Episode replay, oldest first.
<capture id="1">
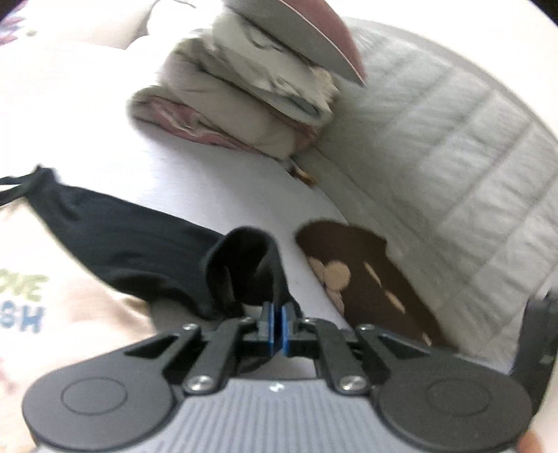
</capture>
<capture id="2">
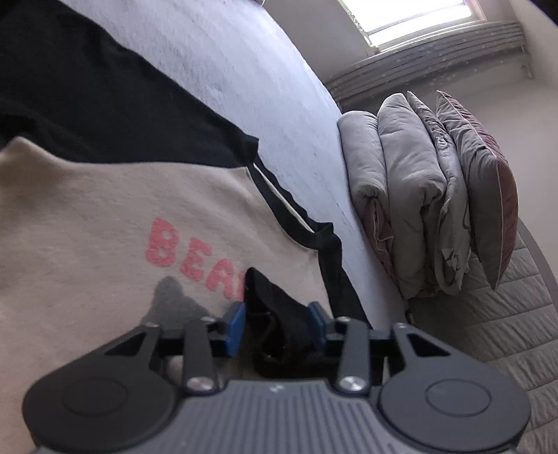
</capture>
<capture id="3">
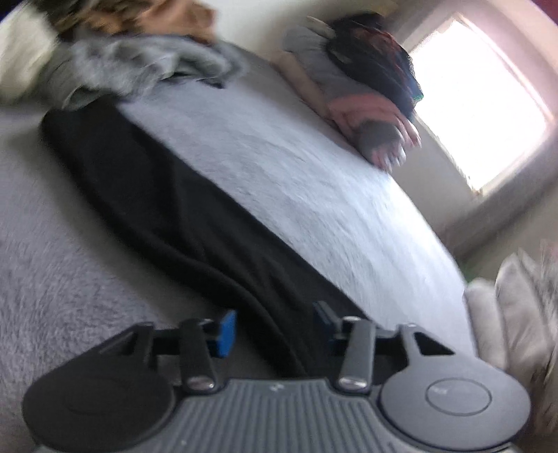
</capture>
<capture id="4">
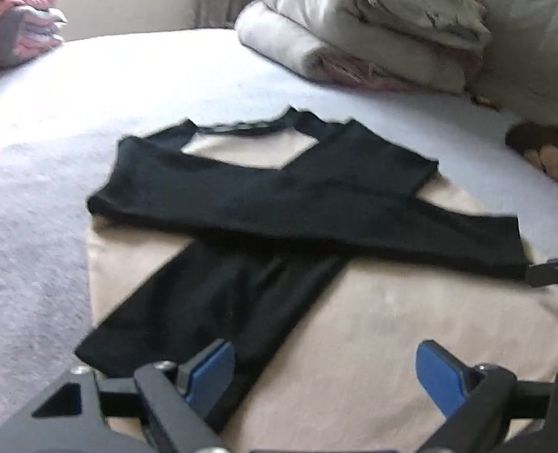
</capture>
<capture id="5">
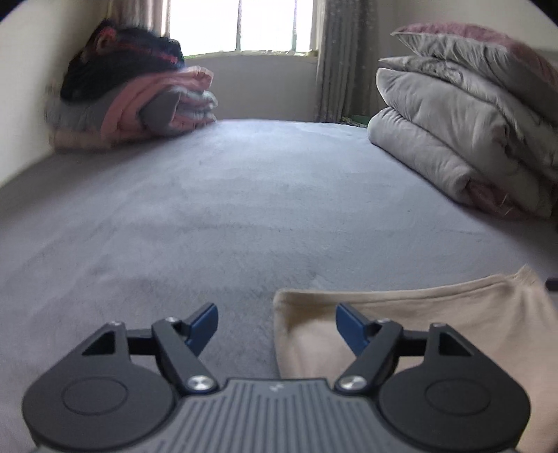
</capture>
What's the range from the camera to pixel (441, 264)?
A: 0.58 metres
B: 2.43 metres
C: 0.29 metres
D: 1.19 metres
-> C
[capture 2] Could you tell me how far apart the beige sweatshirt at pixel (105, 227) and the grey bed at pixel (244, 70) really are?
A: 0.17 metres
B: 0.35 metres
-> B
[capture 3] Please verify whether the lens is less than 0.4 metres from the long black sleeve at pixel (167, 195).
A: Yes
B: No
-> A
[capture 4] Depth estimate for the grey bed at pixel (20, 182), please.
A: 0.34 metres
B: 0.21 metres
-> A
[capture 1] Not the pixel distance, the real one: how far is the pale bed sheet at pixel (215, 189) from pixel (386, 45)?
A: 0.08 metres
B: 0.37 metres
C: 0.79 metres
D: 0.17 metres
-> C
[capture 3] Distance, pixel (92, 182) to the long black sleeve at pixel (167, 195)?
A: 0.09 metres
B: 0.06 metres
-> B
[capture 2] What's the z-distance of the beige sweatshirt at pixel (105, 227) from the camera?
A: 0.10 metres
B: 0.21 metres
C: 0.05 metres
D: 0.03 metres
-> A
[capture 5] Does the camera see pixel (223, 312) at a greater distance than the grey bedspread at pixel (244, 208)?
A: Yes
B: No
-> B
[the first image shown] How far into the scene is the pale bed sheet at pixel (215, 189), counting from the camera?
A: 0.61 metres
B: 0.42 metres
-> B
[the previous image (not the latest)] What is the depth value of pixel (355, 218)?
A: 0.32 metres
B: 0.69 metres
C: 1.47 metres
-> A
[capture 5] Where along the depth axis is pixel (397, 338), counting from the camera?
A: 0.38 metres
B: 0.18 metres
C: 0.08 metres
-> C
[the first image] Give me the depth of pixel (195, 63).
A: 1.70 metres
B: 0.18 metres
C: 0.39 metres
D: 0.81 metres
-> C
